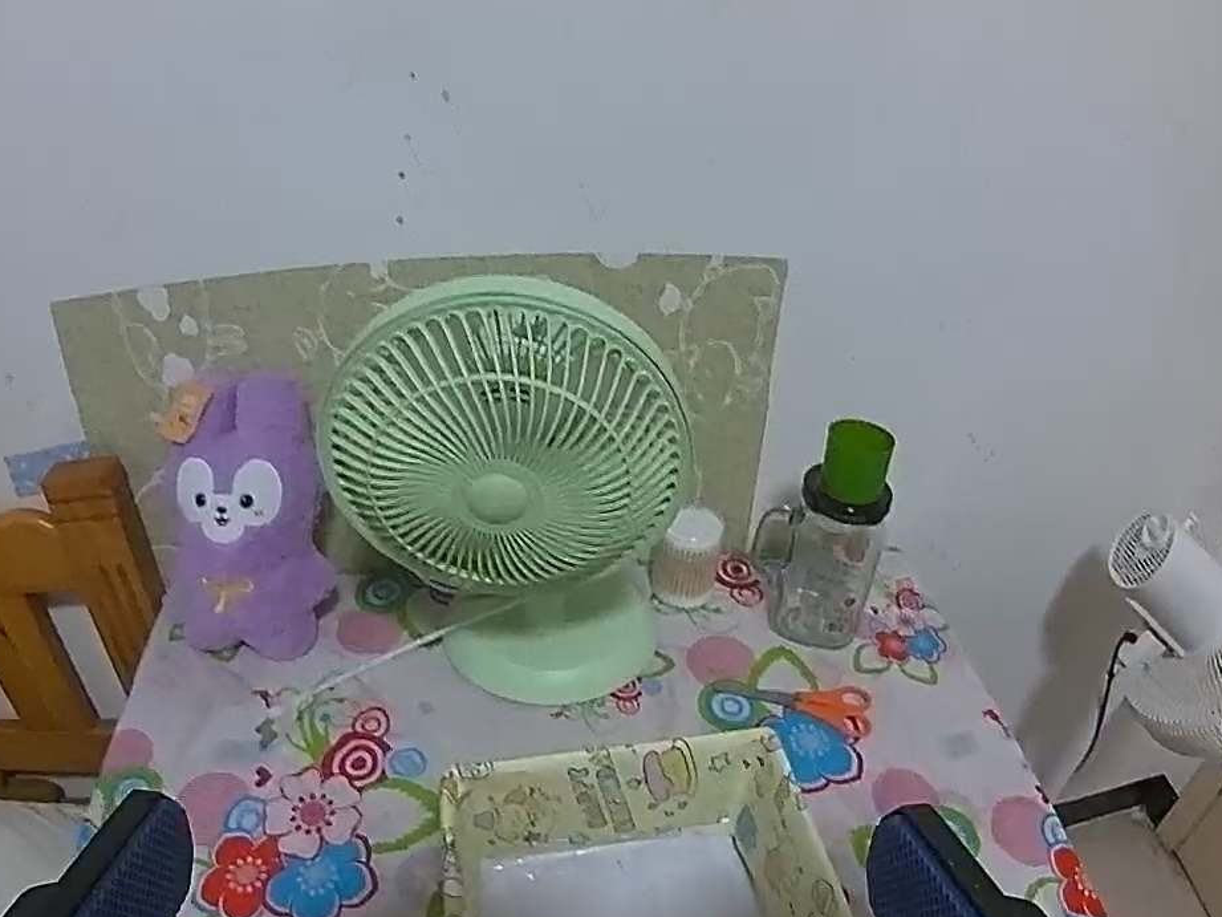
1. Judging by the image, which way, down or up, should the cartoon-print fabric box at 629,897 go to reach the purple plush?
up
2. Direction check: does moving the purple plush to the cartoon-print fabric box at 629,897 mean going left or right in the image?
right
